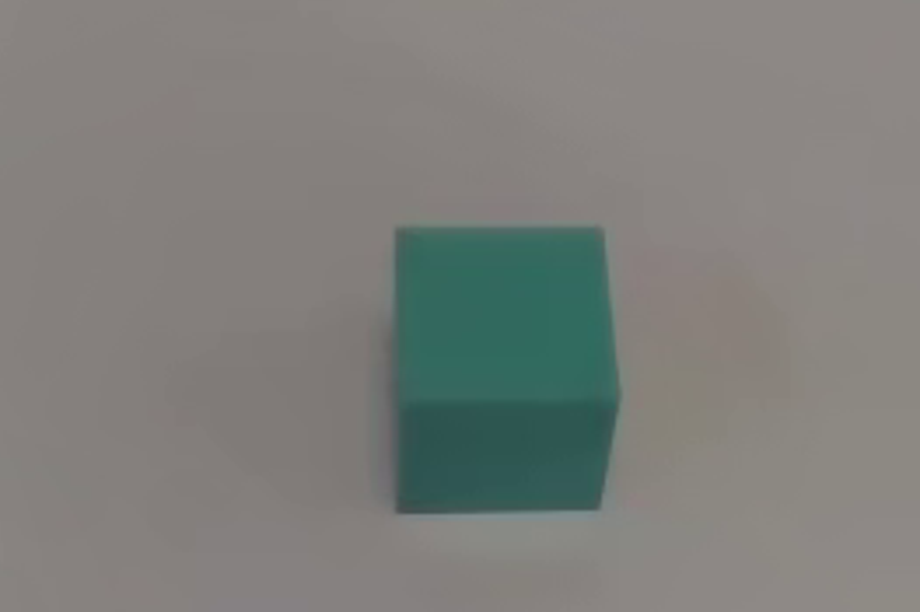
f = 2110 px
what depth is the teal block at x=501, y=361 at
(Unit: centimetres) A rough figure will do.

36 cm.

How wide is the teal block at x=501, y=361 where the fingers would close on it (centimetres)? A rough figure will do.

4 cm.

